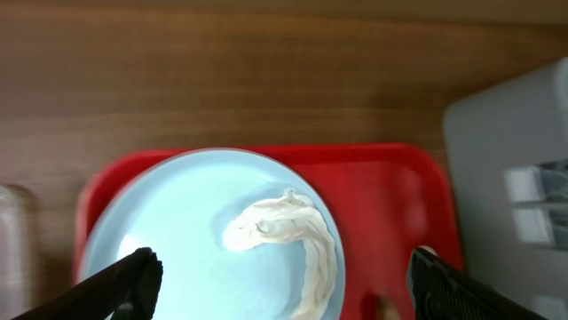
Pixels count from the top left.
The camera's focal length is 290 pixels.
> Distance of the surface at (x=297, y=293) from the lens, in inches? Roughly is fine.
10
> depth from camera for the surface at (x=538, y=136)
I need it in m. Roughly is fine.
0.21
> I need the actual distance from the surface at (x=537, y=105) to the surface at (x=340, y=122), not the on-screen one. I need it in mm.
149
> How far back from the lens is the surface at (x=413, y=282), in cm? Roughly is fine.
9
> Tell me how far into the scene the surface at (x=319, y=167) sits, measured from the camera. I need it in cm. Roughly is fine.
27
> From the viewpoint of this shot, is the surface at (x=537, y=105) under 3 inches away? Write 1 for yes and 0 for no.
0
